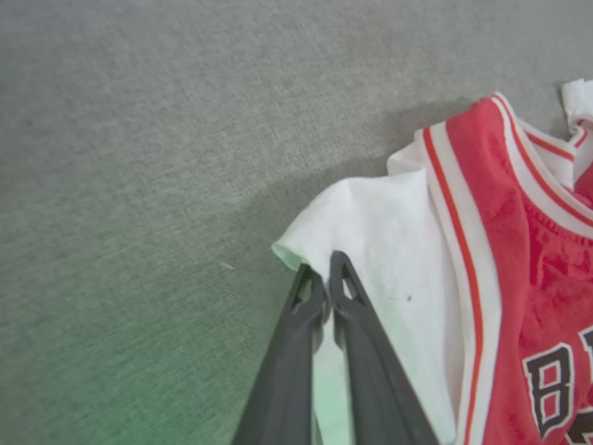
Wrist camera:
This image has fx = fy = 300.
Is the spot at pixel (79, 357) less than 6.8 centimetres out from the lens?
no
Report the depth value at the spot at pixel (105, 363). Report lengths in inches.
The camera is 4.5 inches from the spot at pixel (105, 363).
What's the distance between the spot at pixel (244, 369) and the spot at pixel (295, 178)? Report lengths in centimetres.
It comes to 8.4 centimetres.
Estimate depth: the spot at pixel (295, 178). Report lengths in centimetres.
14.4 centimetres or so.
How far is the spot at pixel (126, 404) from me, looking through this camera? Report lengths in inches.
Depth: 4.5 inches.
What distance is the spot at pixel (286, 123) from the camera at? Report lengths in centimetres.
Maybe 14.8 centimetres.
